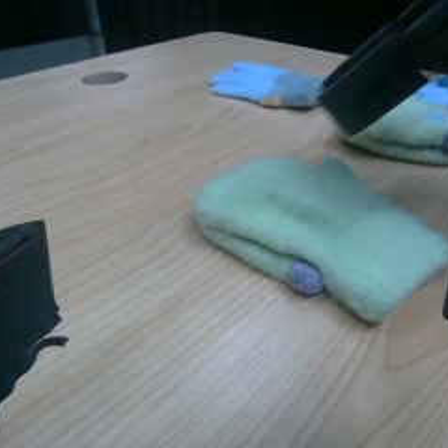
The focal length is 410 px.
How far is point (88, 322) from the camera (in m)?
0.166
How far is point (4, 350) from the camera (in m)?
0.073
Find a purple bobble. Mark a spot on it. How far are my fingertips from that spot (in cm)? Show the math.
Where the fingertips would meet: at (245, 251), depth ≈ 11.4 cm
Purple bobble: at (305, 282), depth ≈ 17.0 cm
Forward = object depth - fingertip depth = 17.0 - 11.4 = 5.6 cm
Right of the fingertips ≈ 3.0 cm
Down from the fingertips ≈ 1.7 cm
Straight-line distance = √(forward² + right² + down²) = √(5.6² + 3.0² + 1.7²) = 6.6 cm
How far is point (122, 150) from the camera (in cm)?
29.6
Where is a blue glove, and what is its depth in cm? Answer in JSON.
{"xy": [264, 84], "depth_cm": 37.6}
